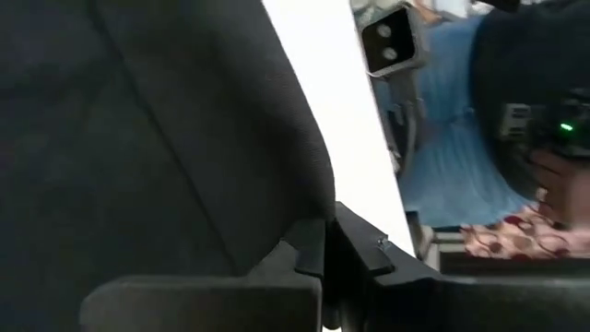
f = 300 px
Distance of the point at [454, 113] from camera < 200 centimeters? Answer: yes
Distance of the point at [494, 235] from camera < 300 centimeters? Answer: yes
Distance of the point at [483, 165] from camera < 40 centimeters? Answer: no
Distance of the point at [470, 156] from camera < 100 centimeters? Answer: yes
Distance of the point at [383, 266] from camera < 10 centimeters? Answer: yes
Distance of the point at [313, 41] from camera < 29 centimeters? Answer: yes
